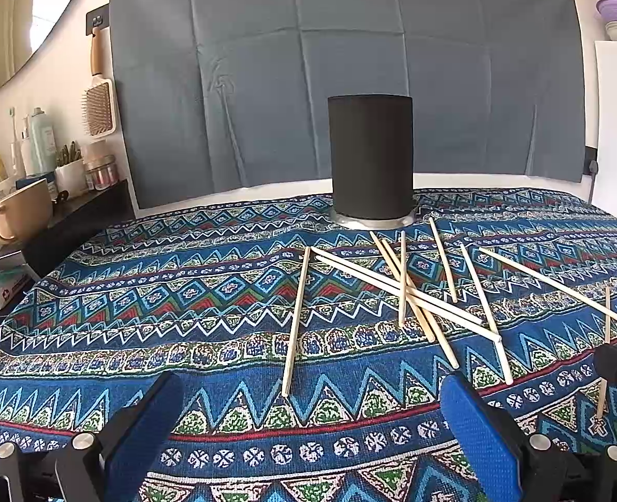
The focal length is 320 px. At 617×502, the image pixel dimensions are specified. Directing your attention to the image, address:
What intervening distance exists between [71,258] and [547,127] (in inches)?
41.05

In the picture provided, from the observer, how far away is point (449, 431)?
13.2cm

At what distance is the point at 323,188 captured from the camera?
642mm

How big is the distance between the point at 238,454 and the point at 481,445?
0.115m

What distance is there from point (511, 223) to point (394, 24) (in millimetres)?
452

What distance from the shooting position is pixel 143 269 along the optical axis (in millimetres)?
335

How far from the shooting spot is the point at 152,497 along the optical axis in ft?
0.342

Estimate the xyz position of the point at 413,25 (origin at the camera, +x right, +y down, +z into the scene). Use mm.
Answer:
(212, -475, 513)

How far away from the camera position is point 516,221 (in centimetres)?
39.6

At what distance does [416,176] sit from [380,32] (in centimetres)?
31.9

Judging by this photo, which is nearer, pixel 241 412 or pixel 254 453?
pixel 254 453

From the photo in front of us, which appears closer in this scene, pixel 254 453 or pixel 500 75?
pixel 254 453

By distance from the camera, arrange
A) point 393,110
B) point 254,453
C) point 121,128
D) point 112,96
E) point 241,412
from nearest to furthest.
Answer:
point 254,453 < point 241,412 < point 393,110 < point 112,96 < point 121,128

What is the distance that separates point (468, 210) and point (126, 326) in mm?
463

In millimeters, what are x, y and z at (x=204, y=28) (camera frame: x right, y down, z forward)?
(-199, -442, 487)

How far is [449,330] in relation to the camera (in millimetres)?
205

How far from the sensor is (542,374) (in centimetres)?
15.3

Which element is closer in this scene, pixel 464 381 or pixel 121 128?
pixel 464 381

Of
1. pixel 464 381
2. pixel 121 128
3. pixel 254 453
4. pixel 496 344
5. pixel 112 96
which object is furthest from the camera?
pixel 121 128

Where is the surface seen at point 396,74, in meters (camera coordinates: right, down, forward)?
(0.174, -0.361, 0.557)

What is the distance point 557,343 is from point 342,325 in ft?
0.548

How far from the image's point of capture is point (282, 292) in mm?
260

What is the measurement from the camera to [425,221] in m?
0.403
